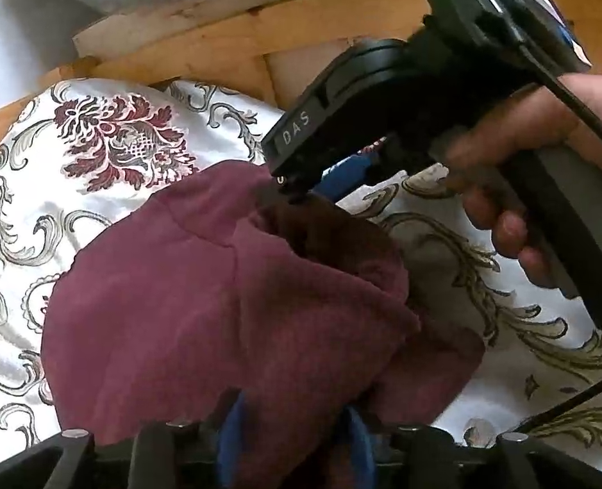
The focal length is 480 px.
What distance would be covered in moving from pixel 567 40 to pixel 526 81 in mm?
34

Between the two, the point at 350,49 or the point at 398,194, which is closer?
the point at 350,49

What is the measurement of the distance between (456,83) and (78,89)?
503 mm

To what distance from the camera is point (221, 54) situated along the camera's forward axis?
0.529 meters

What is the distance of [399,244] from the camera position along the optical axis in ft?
0.924

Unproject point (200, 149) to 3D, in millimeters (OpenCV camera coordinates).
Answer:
(-109, -106, 513)

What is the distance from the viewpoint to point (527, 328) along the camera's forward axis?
0.767 feet

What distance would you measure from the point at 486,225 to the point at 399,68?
0.077m

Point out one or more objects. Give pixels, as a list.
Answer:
- small maroon garment (219, 311)

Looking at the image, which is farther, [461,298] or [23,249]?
[23,249]

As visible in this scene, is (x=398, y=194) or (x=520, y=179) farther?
(x=398, y=194)

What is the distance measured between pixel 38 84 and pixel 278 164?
2.121ft

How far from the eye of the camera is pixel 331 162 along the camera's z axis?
0.219 meters

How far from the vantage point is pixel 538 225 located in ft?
0.567

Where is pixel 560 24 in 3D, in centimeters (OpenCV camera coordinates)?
(11.1, -9.8, 17.0)

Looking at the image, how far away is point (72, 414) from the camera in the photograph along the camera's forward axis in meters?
0.241

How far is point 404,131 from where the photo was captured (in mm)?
199

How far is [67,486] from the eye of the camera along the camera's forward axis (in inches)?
2.72
